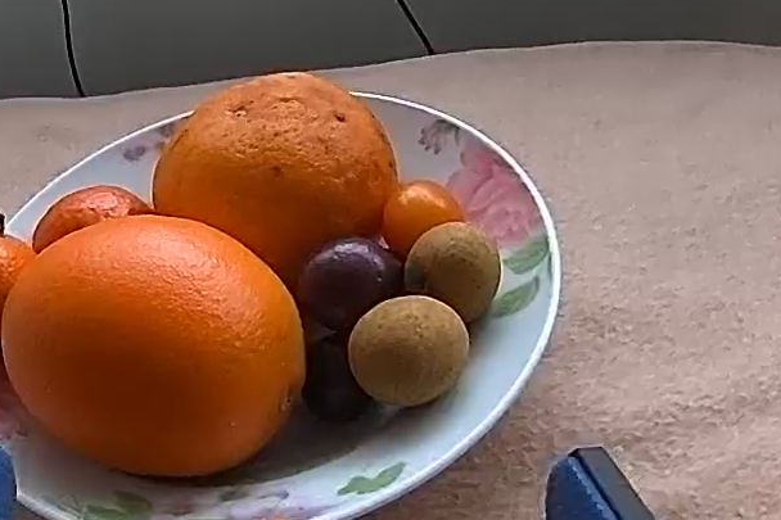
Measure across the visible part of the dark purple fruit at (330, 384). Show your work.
Physical span ≈ 2.2 cm
Edge pixels: (312, 344), (346, 421)
Apparent span = √((346 - 312)² + (421 - 344)²) = 84 px
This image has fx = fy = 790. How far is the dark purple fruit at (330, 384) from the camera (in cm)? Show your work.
Depth = focal length × physical span / apparent span = 790 × 2.2 / 84 = 20.7 cm
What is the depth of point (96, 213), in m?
0.226
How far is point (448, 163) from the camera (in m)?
0.246
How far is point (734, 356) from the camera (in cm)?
19.5
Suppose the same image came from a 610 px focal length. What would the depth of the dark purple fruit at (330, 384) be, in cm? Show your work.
Depth = focal length × physical span / apparent span = 610 × 2.2 / 84 = 16.0 cm
